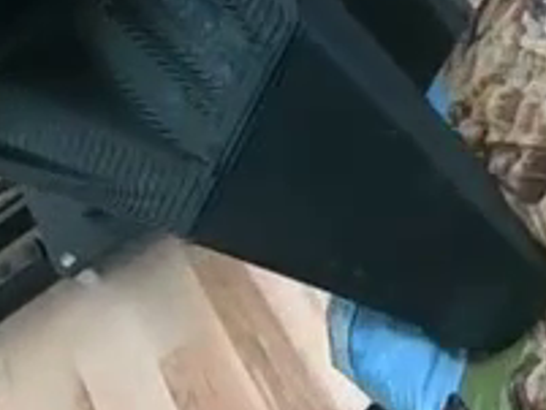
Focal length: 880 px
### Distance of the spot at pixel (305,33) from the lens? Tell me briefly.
The distance from the camera to the spot at pixel (305,33) is 85 mm.

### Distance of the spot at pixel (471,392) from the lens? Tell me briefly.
The distance from the camera to the spot at pixel (471,392) is 84 mm.

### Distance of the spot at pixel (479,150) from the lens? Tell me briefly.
The distance from the camera to the spot at pixel (479,150) is 94 mm.

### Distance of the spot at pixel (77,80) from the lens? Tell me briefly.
The distance from the camera to the spot at pixel (77,80) is 102 mm.

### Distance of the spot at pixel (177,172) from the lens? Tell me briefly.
The distance from the camera to the spot at pixel (177,172) is 95 mm.

